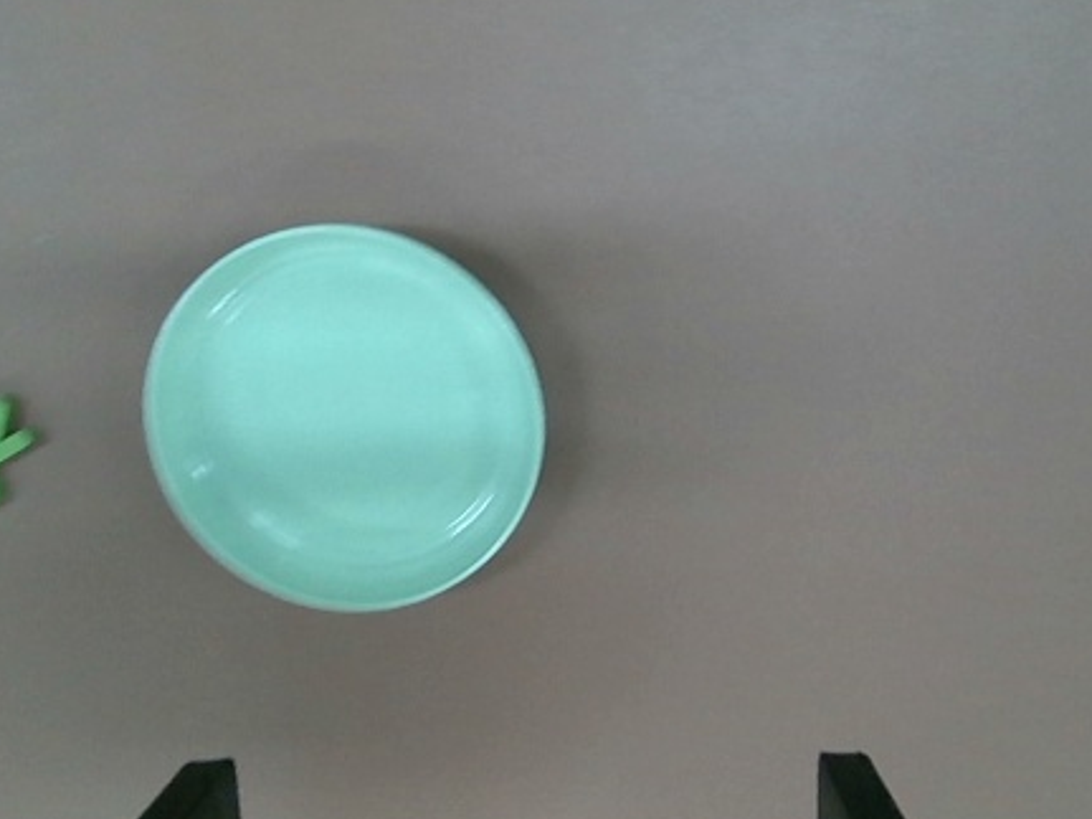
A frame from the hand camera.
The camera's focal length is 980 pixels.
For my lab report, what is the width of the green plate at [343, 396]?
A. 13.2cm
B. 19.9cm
B
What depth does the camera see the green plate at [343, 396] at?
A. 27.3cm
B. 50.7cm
B
